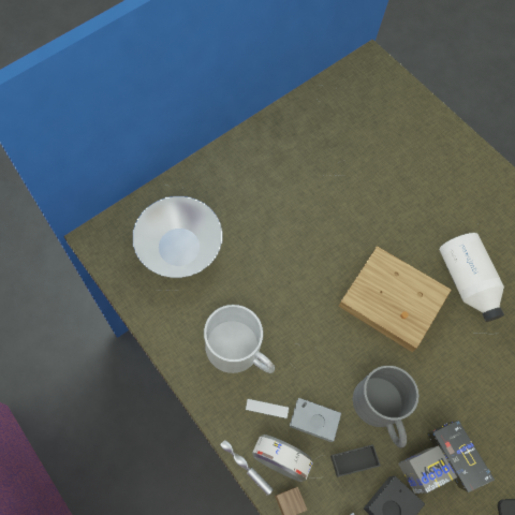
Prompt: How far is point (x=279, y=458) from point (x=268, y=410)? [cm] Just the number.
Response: 11

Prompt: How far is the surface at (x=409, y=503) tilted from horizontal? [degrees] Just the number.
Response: 0

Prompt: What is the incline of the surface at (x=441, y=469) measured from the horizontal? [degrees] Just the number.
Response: 0

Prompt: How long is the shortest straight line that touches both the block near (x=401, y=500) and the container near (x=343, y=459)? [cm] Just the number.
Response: 2

